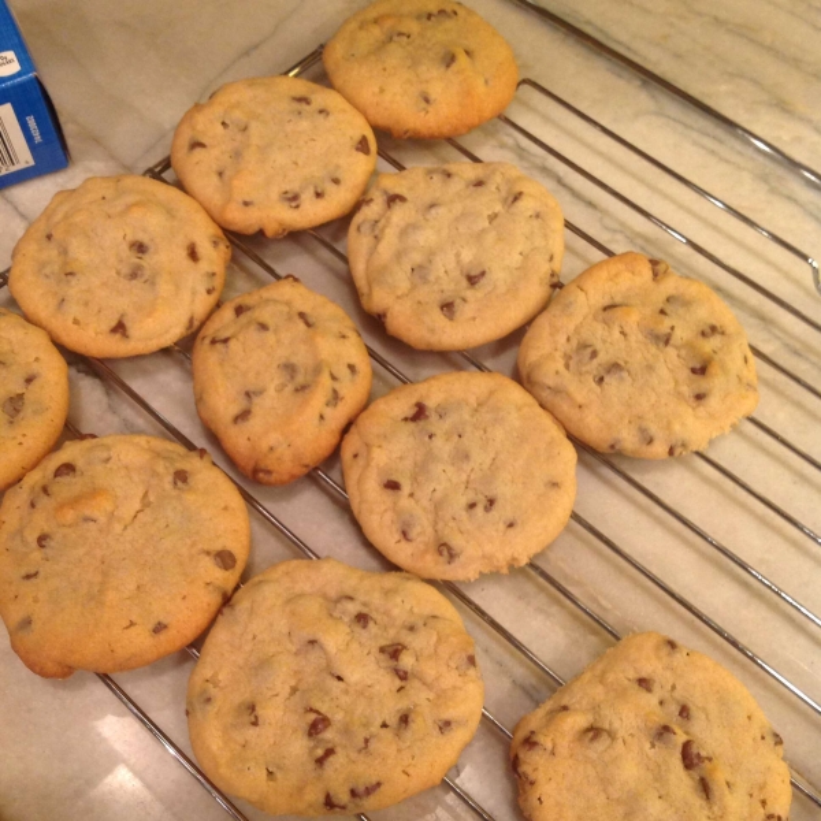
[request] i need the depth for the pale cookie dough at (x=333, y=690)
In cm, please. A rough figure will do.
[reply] 35 centimeters
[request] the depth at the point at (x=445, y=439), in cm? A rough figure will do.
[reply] 38 centimeters
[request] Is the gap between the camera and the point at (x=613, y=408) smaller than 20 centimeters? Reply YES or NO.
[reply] NO
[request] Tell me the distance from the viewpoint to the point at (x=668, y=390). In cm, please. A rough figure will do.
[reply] 39 centimeters
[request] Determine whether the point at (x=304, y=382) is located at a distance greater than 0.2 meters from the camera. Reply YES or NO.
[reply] YES
